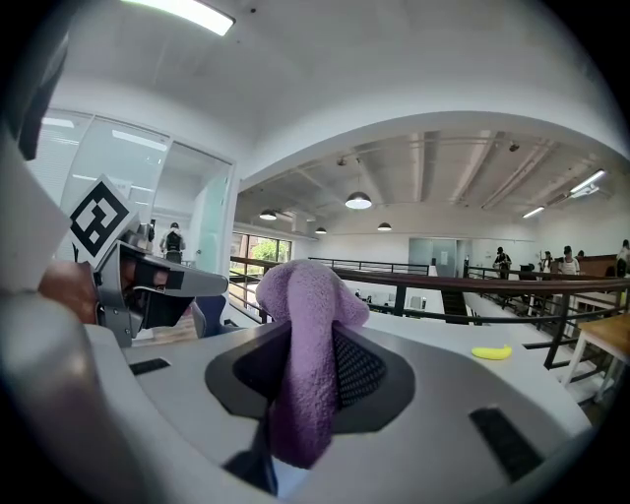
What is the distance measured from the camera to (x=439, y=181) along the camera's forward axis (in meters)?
4.055

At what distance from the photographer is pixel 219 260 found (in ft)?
6.502

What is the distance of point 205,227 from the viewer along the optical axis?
6.982 feet

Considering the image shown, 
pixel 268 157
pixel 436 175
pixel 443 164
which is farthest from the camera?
pixel 436 175

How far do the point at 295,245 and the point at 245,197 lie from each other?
10.546 feet

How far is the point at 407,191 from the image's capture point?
515.4 centimetres

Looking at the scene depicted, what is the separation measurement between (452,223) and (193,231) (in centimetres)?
823.0

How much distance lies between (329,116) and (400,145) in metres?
2.479

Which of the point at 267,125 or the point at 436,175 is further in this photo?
the point at 436,175

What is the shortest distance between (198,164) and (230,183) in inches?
23.62

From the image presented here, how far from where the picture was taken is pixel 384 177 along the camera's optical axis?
4556 millimetres

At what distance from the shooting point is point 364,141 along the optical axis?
1270 mm

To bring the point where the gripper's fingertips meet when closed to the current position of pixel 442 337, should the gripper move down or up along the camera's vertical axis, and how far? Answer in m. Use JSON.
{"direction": "down", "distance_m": 0.353}

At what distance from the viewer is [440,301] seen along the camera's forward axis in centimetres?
292.7

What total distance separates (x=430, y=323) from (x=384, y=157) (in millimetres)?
4380

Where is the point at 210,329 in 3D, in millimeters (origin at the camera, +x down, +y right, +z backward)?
(663, -858, -981)

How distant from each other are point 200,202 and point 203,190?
0.641ft

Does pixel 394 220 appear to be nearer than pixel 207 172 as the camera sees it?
No

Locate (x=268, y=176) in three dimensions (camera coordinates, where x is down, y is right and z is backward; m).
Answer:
(-1.100, -0.716, -2.096)

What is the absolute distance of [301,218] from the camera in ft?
19.231

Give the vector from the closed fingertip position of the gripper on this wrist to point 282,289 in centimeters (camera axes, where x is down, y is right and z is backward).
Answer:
(-1.9, -2.0, -1.0)

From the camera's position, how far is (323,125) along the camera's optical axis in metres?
1.388

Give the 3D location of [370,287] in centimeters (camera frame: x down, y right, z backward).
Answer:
(186.2, 261.5, -662.1)

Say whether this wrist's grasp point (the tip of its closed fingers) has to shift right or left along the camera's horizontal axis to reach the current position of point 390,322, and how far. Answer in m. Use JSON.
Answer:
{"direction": "right", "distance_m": 0.416}

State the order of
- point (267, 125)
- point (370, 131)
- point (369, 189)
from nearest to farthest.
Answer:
point (370, 131), point (267, 125), point (369, 189)

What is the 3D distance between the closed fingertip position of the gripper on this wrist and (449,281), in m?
1.038
